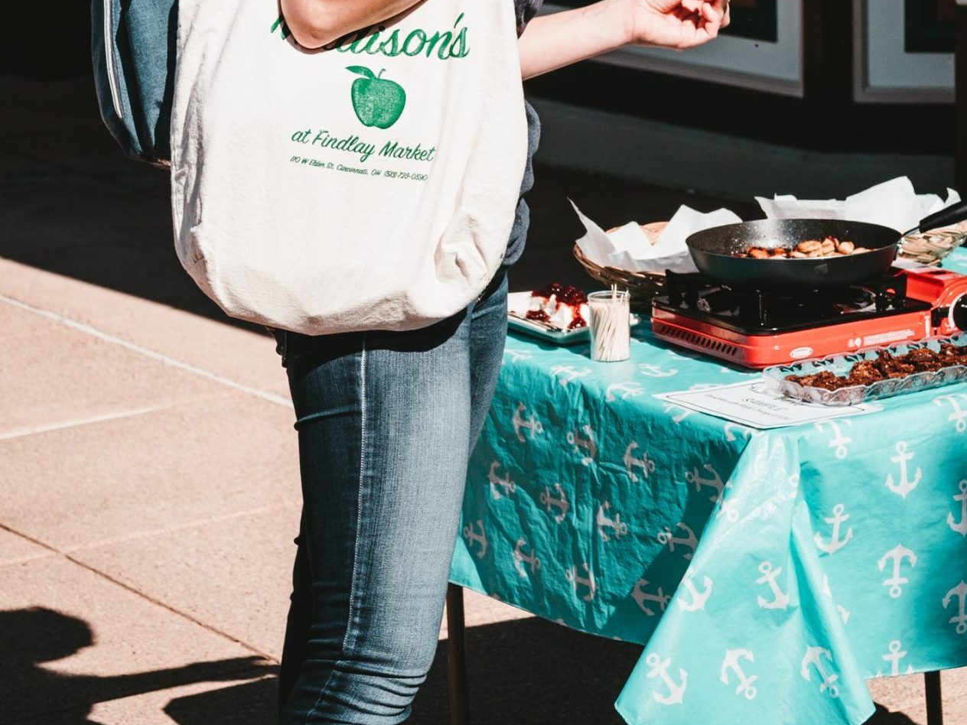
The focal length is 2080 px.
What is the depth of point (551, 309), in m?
3.23
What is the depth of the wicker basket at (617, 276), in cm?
329.7
